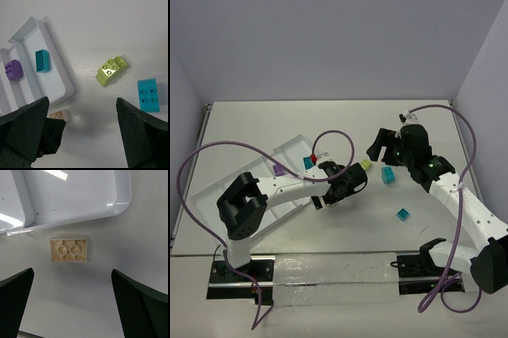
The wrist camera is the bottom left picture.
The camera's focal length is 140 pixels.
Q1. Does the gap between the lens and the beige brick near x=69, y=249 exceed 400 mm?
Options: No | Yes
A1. No

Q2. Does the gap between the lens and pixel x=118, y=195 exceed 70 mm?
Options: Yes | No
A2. Yes

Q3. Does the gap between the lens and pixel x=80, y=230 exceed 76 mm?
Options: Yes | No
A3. Yes

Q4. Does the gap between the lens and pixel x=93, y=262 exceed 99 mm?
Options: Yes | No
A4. Yes

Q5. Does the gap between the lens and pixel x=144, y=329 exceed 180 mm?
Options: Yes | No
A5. No

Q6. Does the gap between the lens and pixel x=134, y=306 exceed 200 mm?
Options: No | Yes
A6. No

